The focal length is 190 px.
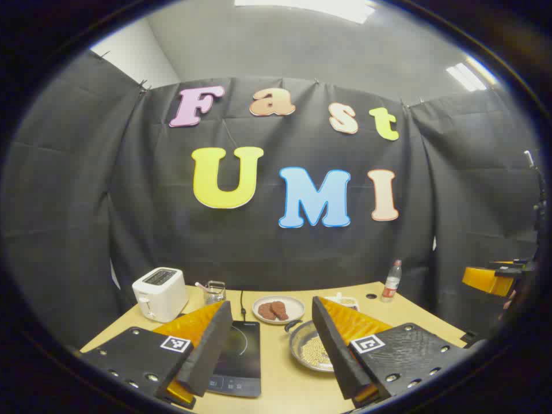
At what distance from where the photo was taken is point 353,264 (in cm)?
88.9

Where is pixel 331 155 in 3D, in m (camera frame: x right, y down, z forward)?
(0.287, -0.307, 0.894)

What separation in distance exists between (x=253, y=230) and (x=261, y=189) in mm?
222

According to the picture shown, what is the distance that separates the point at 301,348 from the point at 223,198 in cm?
76.4

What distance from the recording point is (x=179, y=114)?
2.748ft

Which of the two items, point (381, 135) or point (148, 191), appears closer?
point (148, 191)

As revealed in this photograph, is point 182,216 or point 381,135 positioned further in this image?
point 381,135

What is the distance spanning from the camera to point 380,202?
904 mm

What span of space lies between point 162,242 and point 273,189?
2.125ft

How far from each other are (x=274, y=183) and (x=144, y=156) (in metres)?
0.759

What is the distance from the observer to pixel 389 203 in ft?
2.977

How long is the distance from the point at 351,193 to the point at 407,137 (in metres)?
0.695

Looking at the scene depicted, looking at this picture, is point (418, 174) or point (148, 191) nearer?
point (148, 191)

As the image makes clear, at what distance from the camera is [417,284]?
2.935 feet

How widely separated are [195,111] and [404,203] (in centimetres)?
136.8

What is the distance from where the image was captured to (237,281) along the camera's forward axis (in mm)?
836

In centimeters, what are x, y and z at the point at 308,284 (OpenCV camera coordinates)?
(16.9, 45.1, 86.6)

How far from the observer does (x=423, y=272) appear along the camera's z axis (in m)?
0.903

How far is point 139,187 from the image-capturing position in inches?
31.39

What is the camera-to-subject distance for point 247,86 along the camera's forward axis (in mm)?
880

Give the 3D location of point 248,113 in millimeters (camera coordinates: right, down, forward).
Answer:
(-144, -578, 872)
